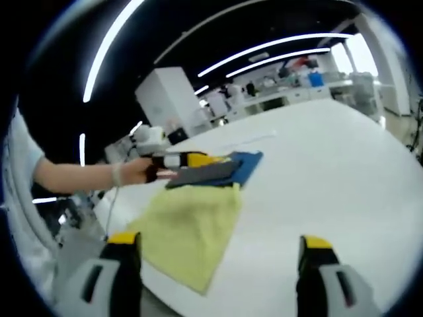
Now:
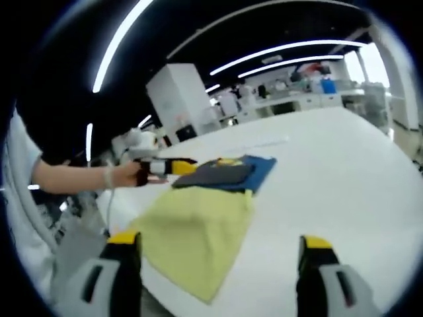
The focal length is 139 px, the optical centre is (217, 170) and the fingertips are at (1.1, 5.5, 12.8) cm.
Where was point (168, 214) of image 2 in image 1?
[164, 214]
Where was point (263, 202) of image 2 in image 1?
[250, 195]
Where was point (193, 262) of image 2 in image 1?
[188, 256]
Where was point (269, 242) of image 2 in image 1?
[257, 232]
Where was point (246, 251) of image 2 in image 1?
[236, 242]
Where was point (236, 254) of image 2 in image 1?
[226, 245]
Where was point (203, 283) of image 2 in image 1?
[197, 275]
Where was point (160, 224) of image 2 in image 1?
[156, 223]
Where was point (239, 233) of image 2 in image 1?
[228, 225]
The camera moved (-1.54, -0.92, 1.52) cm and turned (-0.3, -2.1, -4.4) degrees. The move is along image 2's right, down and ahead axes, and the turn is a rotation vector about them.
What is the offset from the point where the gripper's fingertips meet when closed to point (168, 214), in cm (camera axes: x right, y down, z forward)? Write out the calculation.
In image 1: (164, 214)
Lens distortion: small
With the camera's turn undone = (164, 214) rotated by (0.3, 2.1, 4.4) degrees = (167, 209)
Disparity in y = 209 - 214 = -5 px, too small to triangulate
Depth by eye ≈ 34.3 cm
Right of the camera ≈ -13.0 cm
Down from the camera ≈ 12.1 cm
Offset = (right, down, depth) - fingertips = (-13.0, 12.1, 34.3) - (1.1, 5.5, 12.8) = (-14.1, 6.6, 21.5) cm
Between the fingers? no
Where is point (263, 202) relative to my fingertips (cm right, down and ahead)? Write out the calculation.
In image 1: (250, 195)
Lens distortion: small
With the camera's turn undone = (250, 195) rotated by (0.3, 2.1, 4.4) degrees = (253, 197)
Disparity in x = 253 - 263 = -10 px
Pixels from centre = 253 - 217 = 36 px
Depth = (focal length * move right - pixels from centre * move ahead) / disparity = (139 * (-1.54) - 36 * 1.52) / (-10) = (-214.06 - 54.72) / (-10) = -268.78 / (-10) = 26.9 cm
Right of the camera ≈ 9.4 cm
Down from the camera ≈ 6.7 cm
Offset = (right, down, depth) - fingertips = (9.4, 6.7, 26.9) - (1.1, 5.5, 12.8) = (8.3, 1.2, 14.1) cm
Between the fingers? no
